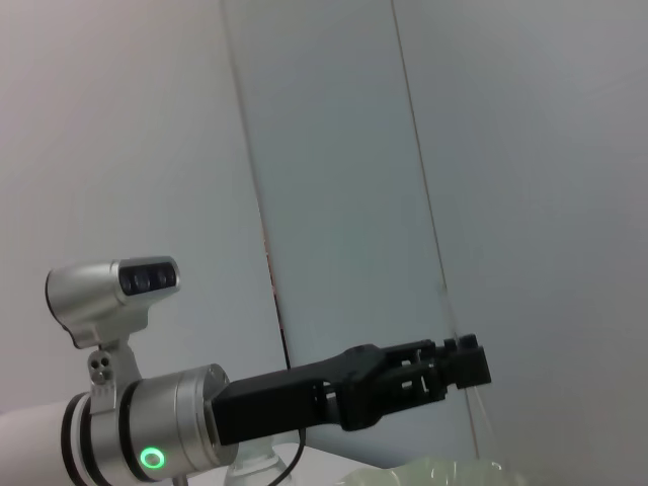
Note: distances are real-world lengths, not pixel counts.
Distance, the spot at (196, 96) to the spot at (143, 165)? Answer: 5.5 inches
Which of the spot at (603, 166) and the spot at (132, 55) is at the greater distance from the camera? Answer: the spot at (132, 55)
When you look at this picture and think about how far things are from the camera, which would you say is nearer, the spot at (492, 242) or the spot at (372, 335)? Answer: the spot at (492, 242)
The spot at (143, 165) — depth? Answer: 34.6 inches
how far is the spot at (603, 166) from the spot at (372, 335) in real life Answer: 14.7 inches
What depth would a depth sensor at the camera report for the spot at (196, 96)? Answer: 36.7 inches
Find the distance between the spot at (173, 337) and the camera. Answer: 34.6 inches
